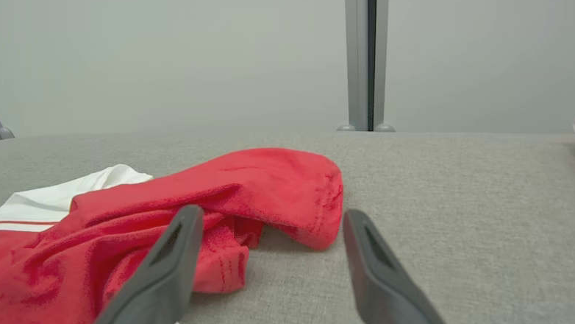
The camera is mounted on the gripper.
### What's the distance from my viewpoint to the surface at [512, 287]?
7.2 inches

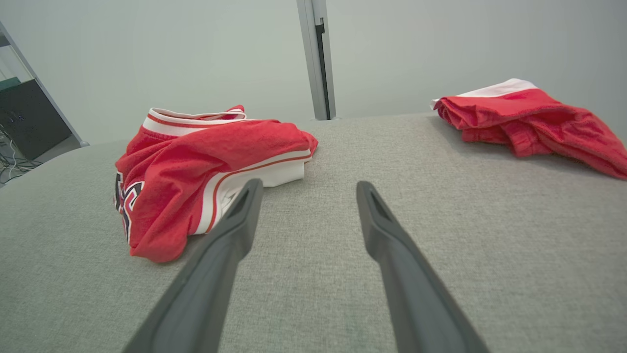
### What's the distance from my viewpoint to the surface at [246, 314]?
6.3 inches

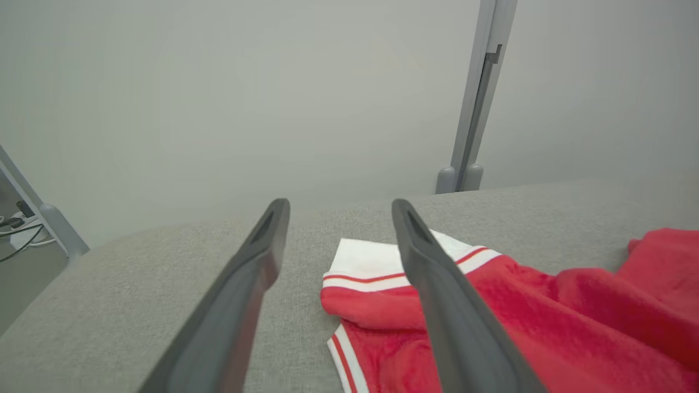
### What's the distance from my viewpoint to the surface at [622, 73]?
20.8 inches

